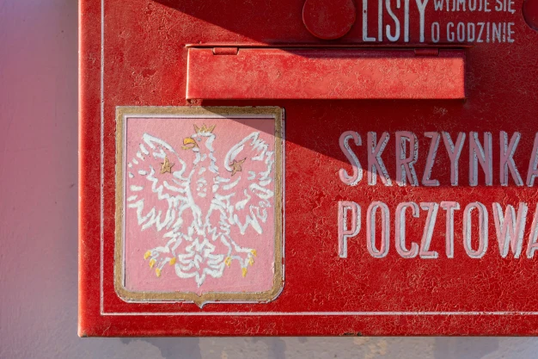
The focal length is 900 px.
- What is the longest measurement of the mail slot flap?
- 0.226 meters
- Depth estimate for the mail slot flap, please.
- 0.746 meters
